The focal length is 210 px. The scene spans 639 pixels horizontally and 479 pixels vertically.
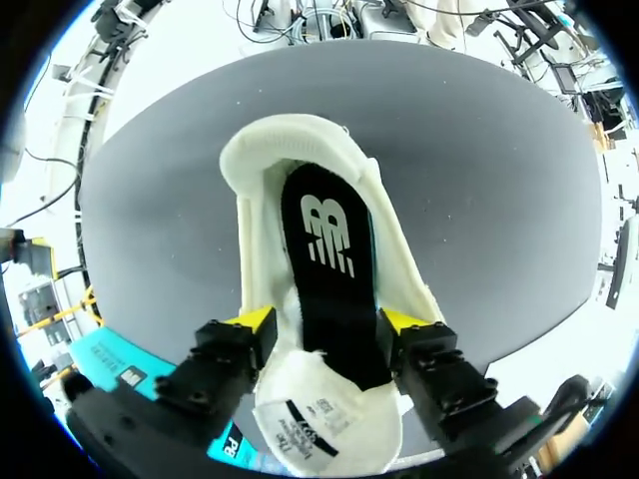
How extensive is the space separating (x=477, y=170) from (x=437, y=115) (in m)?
0.066

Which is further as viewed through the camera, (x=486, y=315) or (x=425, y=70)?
(x=486, y=315)

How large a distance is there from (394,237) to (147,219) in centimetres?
28.1

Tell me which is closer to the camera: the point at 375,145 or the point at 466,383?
the point at 466,383

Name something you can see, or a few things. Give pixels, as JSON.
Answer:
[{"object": "white tongue", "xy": [319, 425]}, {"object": "black insole", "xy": [329, 250]}]

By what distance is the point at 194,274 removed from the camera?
19.8cm

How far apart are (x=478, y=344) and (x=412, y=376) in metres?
0.208

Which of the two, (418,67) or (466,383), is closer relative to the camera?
(466,383)

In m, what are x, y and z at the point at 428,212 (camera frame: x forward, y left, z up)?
(0.168, -0.092, 0.020)

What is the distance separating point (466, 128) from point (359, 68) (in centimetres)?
12.1

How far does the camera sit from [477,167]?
158 millimetres

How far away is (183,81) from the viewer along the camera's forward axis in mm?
174

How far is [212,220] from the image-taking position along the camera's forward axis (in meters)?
0.188

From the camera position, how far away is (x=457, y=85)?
0.483 feet

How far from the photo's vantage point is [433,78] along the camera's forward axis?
15.0 centimetres

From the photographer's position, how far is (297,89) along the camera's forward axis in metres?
0.165

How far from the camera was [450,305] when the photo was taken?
176 mm

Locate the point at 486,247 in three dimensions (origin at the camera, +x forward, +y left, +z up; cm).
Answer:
(16.6, -16.4, -1.3)
